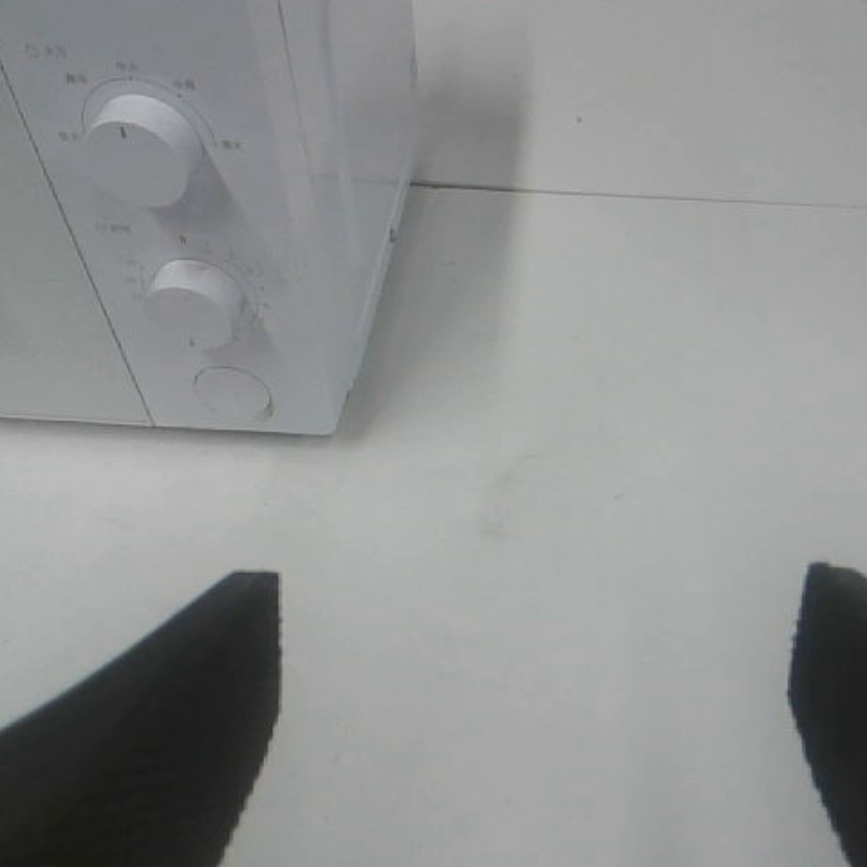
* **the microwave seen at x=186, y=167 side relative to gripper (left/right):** left
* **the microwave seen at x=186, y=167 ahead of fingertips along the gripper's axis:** 23.4 cm
